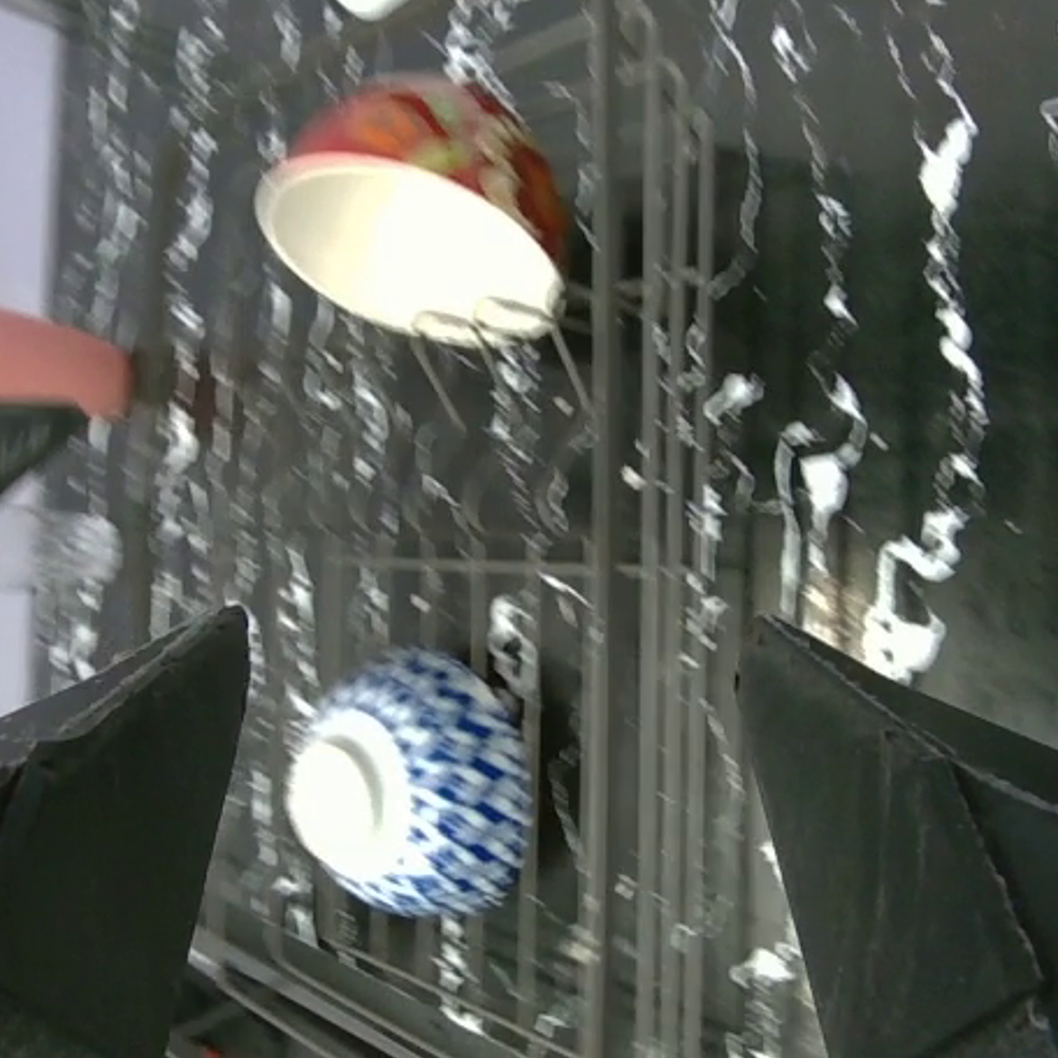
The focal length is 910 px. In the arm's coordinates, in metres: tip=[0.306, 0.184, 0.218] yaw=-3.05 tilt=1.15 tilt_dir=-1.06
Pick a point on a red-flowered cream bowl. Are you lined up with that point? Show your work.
Red-flowered cream bowl: pixel (416, 207)
Going straight down, the gripper lands at: (907, 621)
Error right in the image ≈ -0.115 m
Error up in the image ≈ 0.141 m
Image right, in the arm's axes = (cos(yaw), sin(yaw)) = (cos(-3.05), sin(-3.05)) = (-0.996, -0.091)
Image up, in the arm's axes = (-sin(yaw), cos(yaw)) = (0.091, -0.996)
Move = error right * image right + error up * image up = -0.115 * (-0.996, -0.091) + 0.141 * (0.091, -0.996) = (0.127, -0.130) m
Target = tip + move = (0.306, 0.184) + (0.127, -0.130) = (0.433, 0.054) m
Length of the move = sqrt(0.127^2 + (-0.130)^2) = 0.182 m
Lined up (within 0.02 m)? 0.182 >= 0.02, so no
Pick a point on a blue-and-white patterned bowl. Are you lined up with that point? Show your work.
Blue-and-white patterned bowl: pixel (409, 776)
Going straight down, the gripper lands at: (907, 621)
Error right in the image ≈ -0.171 m
Error up in the image ≈ -0.059 m
Image right, in the arm's axes = (cos(yaw), sin(yaw)) = (cos(-3.05), sin(-3.05)) = (-0.996, -0.091)
Image up, in the arm's axes = (-sin(yaw), cos(yaw)) = (0.091, -0.996)
Move = error right * image right + error up * image up = -0.171 * (-0.996, -0.091) + (-0.059) * (0.091, -0.996) = (0.165, 0.074) m
Target = tip + move = (0.306, 0.184) + (0.165, 0.074) = (0.471, 0.258) m
Length of the move = sqrt(0.165^2 + 0.074^2) = 0.181 m
Lined up (within 0.02 m)? 0.181 >= 0.02, so no
